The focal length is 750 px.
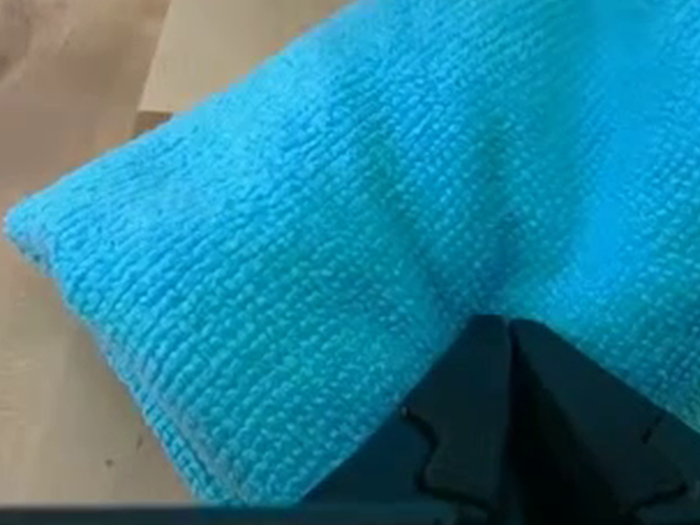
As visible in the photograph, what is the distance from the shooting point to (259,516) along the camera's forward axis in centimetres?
3.7

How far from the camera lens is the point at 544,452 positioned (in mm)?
81

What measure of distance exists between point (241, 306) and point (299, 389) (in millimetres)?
13

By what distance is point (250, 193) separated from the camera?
0.106 metres

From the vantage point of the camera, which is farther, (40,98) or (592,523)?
(40,98)

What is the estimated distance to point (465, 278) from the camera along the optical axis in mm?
105

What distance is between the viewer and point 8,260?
0.419ft

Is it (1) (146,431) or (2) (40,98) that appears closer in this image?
(1) (146,431)

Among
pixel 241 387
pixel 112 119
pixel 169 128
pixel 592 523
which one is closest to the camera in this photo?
pixel 592 523

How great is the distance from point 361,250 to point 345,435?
0.025 meters

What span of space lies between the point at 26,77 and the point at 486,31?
8.8 centimetres

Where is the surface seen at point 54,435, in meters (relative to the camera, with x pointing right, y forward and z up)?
(-0.042, 0.114, -0.025)

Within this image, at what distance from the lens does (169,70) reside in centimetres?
14.7

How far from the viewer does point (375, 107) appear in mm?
112

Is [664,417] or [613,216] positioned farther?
[613,216]

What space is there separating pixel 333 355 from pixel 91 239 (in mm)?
36

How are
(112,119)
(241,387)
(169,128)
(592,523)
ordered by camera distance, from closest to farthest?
1. (592,523)
2. (241,387)
3. (169,128)
4. (112,119)

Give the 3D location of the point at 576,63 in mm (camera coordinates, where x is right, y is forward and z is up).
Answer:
(36, 115, 32)

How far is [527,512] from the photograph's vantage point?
9.0 cm

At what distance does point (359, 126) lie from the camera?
110mm

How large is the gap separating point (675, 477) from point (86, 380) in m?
0.088

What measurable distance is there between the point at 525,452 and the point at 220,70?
0.095 m

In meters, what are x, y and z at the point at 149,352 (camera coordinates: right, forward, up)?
(-0.025, 0.098, -0.011)
